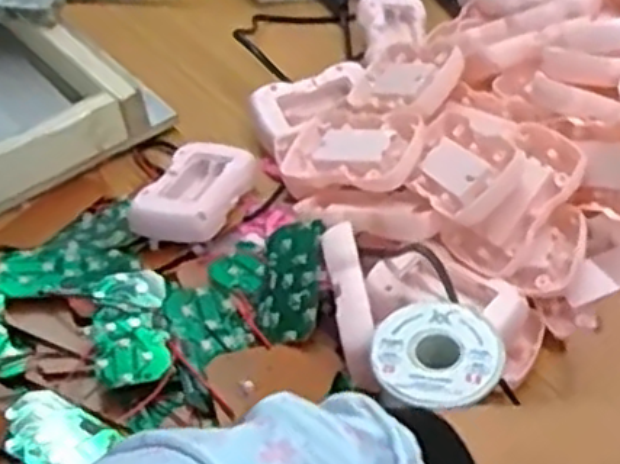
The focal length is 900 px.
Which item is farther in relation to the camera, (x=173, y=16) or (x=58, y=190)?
(x=173, y=16)

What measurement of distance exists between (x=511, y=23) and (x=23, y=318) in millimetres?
340

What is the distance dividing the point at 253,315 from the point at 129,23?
360mm

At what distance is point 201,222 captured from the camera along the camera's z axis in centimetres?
53.5

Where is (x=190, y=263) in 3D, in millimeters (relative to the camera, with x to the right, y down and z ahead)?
(-68, 19, 544)

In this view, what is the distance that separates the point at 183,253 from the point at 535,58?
248 mm

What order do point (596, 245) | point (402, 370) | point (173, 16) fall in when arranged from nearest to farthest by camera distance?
point (402, 370) < point (596, 245) < point (173, 16)

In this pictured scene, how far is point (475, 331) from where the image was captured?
424mm

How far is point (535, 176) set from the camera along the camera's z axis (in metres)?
0.485

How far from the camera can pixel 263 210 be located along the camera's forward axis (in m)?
0.574

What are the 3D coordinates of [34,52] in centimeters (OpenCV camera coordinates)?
(-19.6, -12.9, 69.6)

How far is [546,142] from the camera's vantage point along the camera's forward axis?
19.48 inches

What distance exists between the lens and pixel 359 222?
0.509m

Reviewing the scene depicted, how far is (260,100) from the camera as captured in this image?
2.015ft

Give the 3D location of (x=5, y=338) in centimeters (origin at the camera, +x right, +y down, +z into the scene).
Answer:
(-15.9, 5.7, 50.7)

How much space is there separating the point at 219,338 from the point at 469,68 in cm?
23.1

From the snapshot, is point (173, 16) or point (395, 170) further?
point (173, 16)

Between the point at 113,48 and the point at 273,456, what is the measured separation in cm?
53.6

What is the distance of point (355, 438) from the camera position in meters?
0.282

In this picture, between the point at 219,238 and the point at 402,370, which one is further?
the point at 219,238

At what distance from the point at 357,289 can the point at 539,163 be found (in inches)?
5.08

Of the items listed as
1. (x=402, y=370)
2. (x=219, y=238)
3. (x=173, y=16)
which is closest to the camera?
(x=402, y=370)

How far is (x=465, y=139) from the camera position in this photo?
1.716 ft
